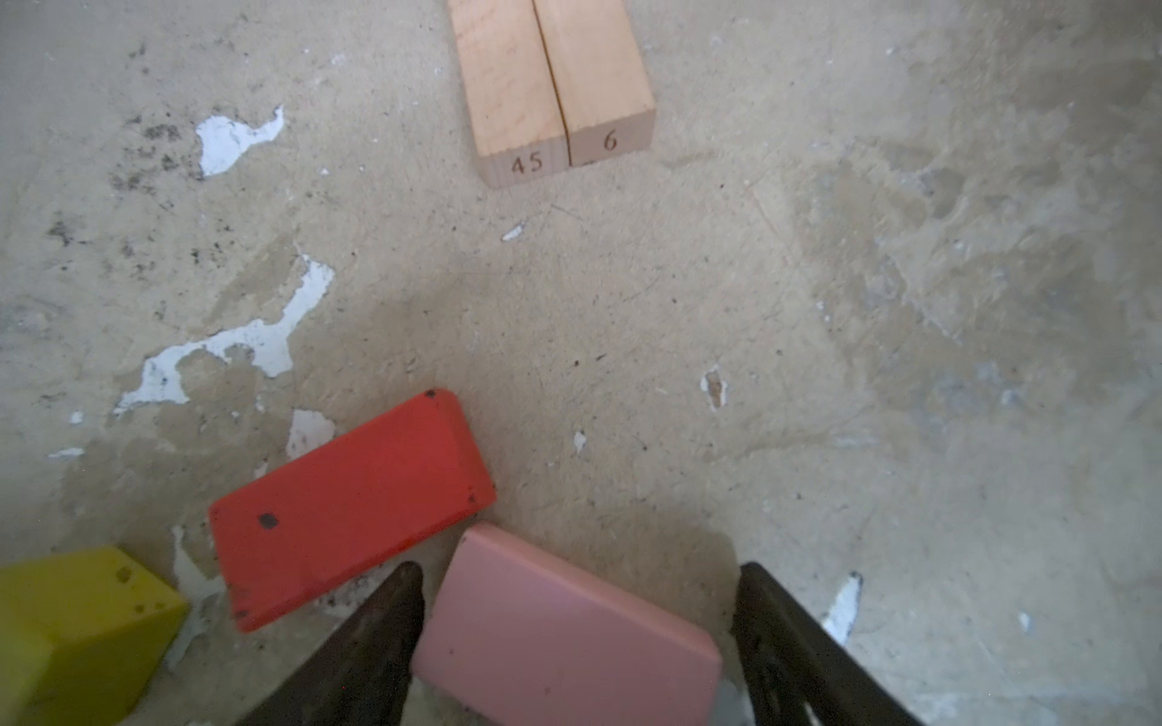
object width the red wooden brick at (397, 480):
2.9 cm
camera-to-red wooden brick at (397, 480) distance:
9.4 cm
